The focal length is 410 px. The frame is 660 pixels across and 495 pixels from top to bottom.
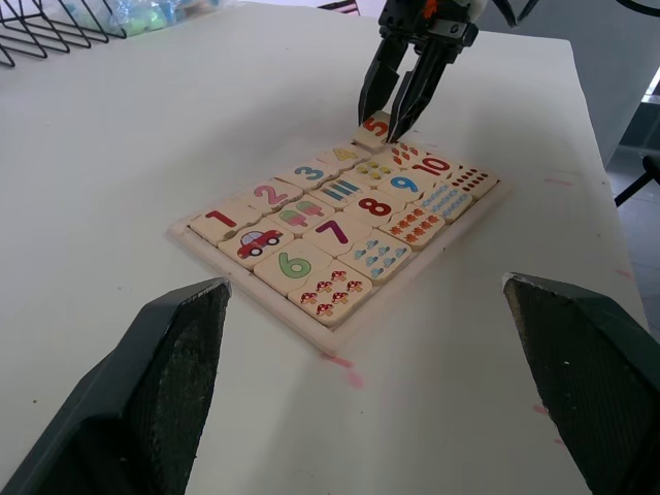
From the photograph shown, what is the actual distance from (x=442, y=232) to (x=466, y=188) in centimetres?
5.4

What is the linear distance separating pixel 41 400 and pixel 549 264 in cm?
25.1

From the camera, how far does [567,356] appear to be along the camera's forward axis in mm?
77

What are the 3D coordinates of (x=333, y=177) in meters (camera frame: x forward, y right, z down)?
(0.284, 0.002, -0.047)

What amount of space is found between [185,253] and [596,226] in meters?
0.254

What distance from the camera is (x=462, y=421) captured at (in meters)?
0.155

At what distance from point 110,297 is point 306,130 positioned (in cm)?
21.7

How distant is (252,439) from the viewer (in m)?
0.147

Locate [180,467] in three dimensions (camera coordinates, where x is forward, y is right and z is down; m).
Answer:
(0.070, -0.026, 0.038)

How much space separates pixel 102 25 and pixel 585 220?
25.02 inches

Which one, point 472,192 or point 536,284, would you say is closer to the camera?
point 536,284

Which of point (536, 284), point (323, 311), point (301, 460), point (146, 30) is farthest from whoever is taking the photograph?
point (146, 30)

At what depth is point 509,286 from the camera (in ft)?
0.327

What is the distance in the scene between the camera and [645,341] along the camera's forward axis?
0.215 feet

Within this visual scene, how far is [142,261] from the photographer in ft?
0.710

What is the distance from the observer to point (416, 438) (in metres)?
0.150

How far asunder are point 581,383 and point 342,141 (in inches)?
11.27

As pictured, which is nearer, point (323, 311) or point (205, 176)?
point (323, 311)

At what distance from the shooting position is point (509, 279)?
99mm

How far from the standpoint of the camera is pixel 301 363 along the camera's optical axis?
0.173 meters

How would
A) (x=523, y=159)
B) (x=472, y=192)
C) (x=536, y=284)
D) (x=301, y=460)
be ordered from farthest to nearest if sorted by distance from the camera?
(x=523, y=159) > (x=472, y=192) > (x=301, y=460) > (x=536, y=284)

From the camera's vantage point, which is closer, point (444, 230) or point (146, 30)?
point (444, 230)

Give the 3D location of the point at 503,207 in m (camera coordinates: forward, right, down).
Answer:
(0.271, 0.116, -0.025)
